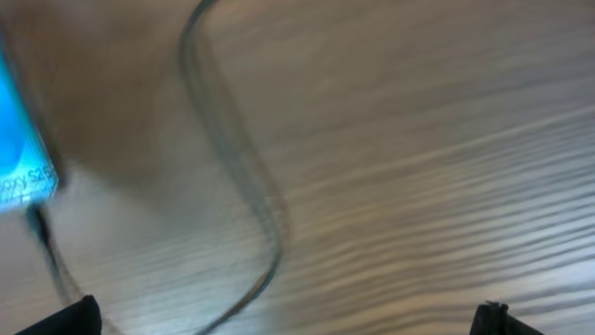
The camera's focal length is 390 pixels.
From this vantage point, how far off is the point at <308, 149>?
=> ~26.5 centimetres.
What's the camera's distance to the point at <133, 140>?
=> ~27.1 centimetres.
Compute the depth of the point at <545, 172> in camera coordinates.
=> ~25.8 centimetres.
